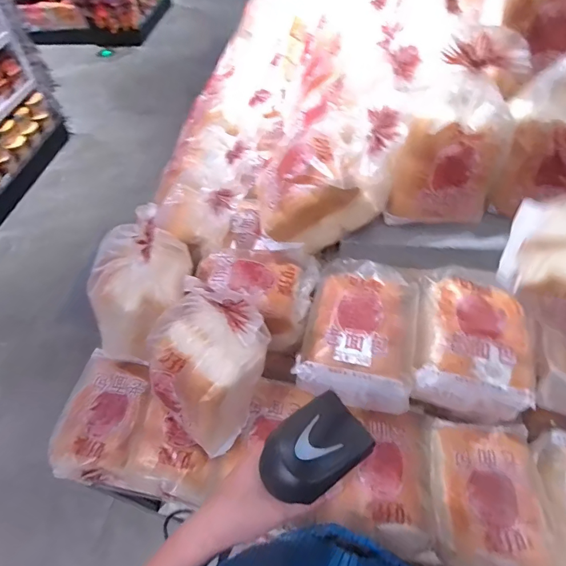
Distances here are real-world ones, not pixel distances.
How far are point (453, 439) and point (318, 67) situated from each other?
0.648m

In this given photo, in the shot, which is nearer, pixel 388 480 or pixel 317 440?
pixel 317 440

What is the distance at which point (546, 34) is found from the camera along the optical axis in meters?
0.499

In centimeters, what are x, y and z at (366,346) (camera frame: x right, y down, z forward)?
(11.5, 8.7, 55.5)

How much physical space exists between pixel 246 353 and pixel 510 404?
0.350 meters

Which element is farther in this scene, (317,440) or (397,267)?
(397,267)

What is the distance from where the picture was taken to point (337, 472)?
35.2 cm

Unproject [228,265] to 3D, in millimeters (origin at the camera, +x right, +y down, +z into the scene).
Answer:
(-85, -28, 627)

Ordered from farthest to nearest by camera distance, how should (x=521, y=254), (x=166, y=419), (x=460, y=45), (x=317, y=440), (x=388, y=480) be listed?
(x=166, y=419)
(x=388, y=480)
(x=460, y=45)
(x=521, y=254)
(x=317, y=440)

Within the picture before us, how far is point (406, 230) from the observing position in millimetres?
635

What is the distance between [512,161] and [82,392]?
732 millimetres

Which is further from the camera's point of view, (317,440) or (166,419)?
(166,419)

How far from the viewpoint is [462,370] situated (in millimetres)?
539

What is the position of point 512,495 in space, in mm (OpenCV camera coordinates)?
(299, 278, 536)

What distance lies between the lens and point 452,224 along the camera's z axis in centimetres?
63.9

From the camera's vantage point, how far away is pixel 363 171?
0.539 metres

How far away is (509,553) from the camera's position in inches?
19.78

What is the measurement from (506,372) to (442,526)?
21.7 cm

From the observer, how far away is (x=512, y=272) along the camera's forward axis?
0.414 metres

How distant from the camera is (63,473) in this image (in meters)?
0.585

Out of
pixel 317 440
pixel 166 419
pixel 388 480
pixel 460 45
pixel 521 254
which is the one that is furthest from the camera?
pixel 166 419

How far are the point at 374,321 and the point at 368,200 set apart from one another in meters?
0.174

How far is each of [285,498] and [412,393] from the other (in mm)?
282
